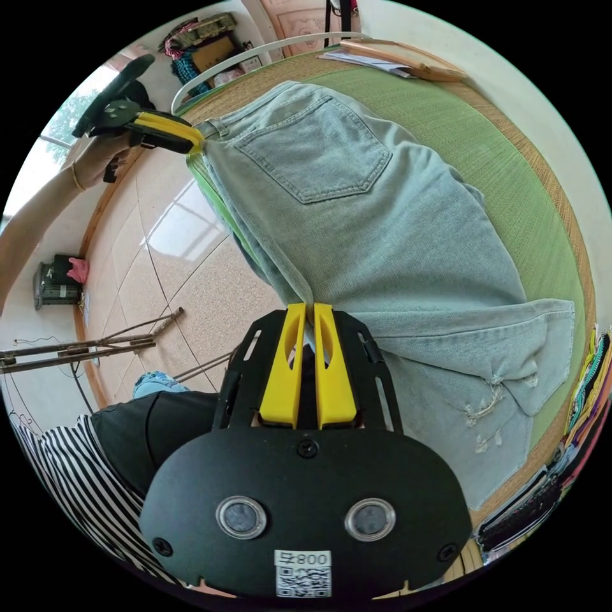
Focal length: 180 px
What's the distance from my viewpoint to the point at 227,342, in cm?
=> 94.6
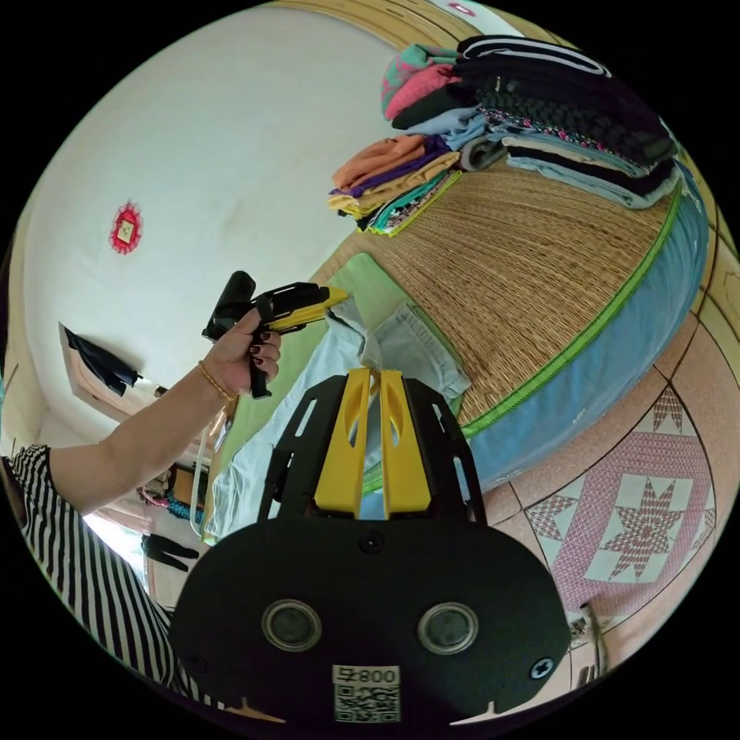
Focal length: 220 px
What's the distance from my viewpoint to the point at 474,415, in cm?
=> 24.1
